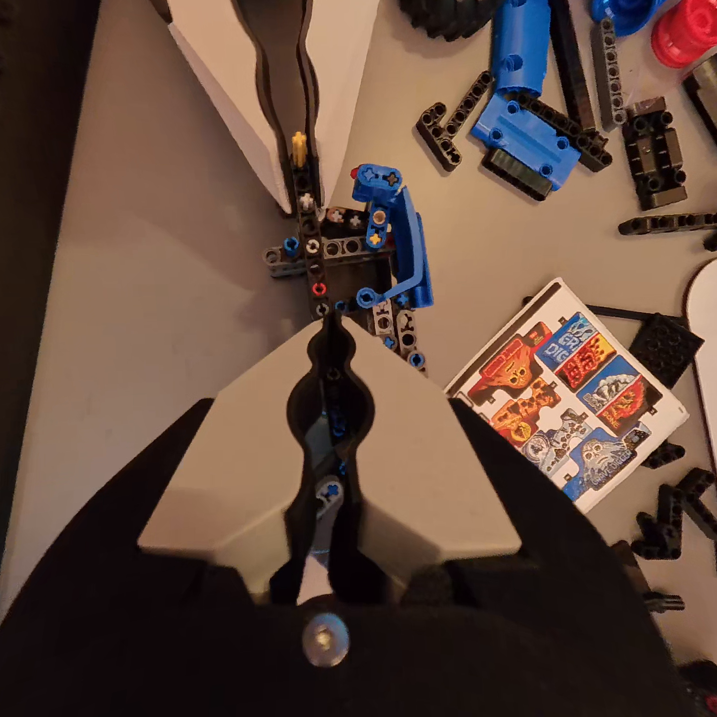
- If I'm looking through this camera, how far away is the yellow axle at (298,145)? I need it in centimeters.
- 13.8cm
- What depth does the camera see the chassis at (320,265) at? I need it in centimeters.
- 15.0cm
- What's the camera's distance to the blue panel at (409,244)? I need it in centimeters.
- 14.3cm
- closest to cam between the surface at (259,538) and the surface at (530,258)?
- the surface at (259,538)
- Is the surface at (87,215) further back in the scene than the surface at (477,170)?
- no
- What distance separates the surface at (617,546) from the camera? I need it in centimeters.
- 23.4cm
